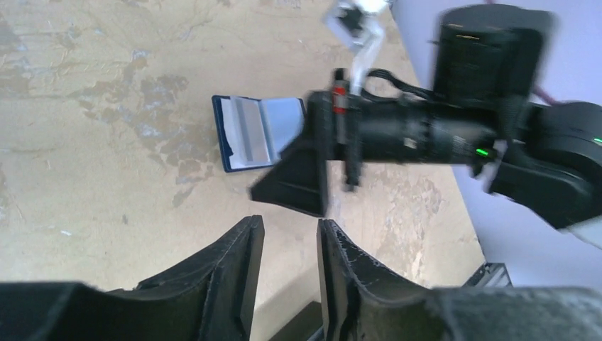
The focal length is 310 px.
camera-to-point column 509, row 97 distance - 8.1 inches.
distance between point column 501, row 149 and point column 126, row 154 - 14.8 inches.
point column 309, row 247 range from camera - 18.2 inches.
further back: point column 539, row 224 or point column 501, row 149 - Point column 539, row 224.
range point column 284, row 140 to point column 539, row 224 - 22.5 inches.
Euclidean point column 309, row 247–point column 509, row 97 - 13.0 inches.
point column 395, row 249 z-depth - 21.8 inches.
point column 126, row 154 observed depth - 14.1 inches.
